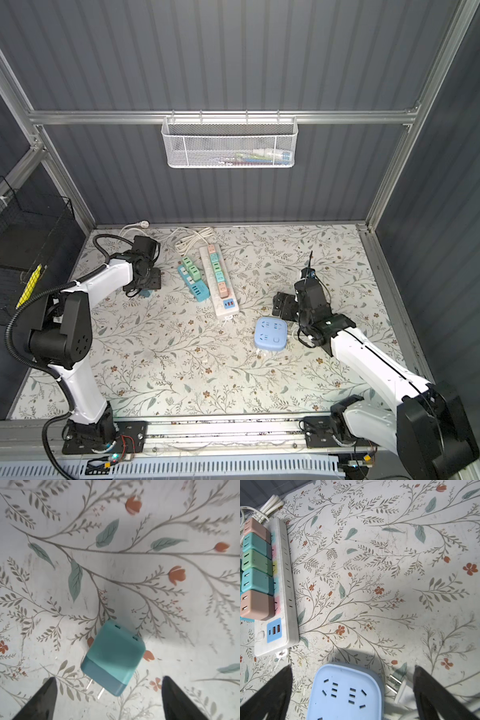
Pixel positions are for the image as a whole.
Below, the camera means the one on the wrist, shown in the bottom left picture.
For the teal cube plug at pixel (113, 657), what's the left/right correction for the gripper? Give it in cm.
right 0.5 cm

